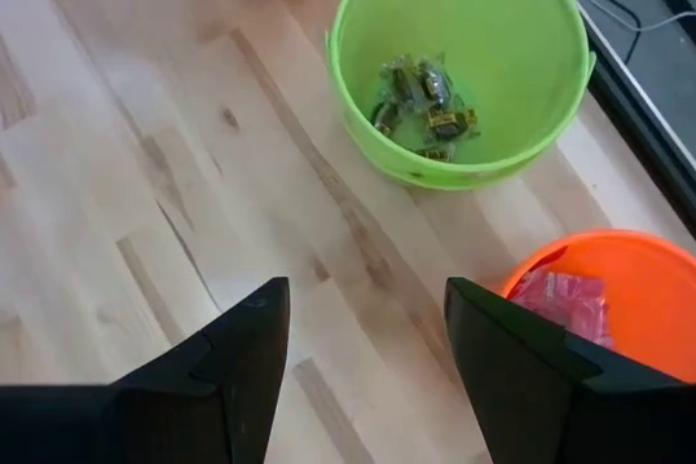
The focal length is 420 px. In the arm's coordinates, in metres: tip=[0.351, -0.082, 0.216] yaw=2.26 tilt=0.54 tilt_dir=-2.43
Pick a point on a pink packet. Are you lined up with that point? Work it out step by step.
Pink packet: pixel (559, 303)
Going straight down, the gripper lands at: (355, 306)
Offset right in the image ≈ 0.145 m
Offset up in the image ≈ 0.002 m
Image right, in the arm's axes = (cos(yaw), sin(yaw)) = (cos(2.26), sin(2.26)) = (-0.636, 0.772)
Image up, in the arm's axes = (-sin(yaw), cos(yaw)) = (-0.772, -0.636)
Move = offset right * image right + offset up * image up = 0.145 * (-0.636, 0.772) + 0.002 * (-0.772, -0.636) = (-0.094, 0.111) m
Target = tip + move = (0.351, -0.082) + (-0.094, 0.111) = (0.257, 0.029) m
Distance to move = sqrt((-0.094)^2 + 0.111^2) = 0.145 m
Lined up (within 0.02 m)? 0.145 >= 0.02, so no
